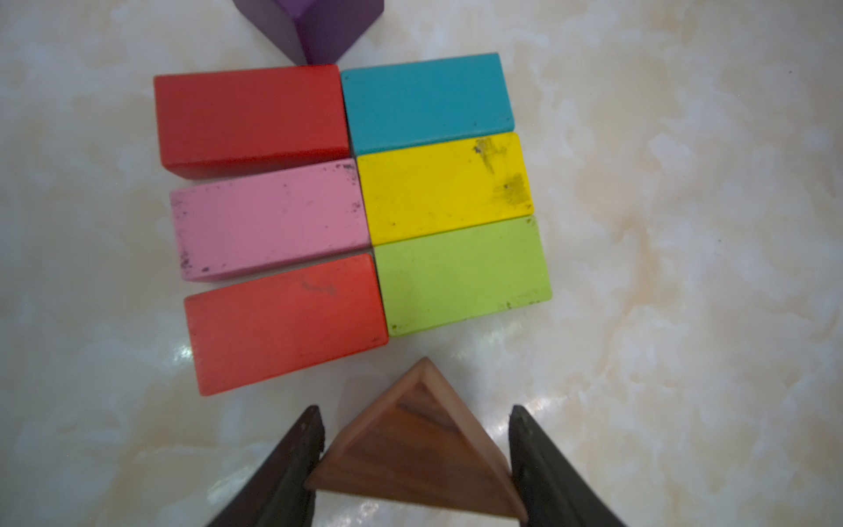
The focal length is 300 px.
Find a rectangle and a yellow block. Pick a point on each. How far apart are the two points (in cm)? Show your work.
Rectangle: at (458, 275), depth ≈ 10.2 cm
Yellow block: at (440, 187), depth ≈ 10.3 cm
Gap across the image ≈ 2.9 cm
Depth gap = 10.3 - 10.2 = 0.1 cm
Straight-line distance = √(gap across the image² + depth gap²) = √(2.9² + 0.1²) = 2.9 cm
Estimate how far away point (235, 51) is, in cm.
11.5
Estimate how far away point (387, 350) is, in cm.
11.2
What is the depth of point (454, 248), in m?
0.102
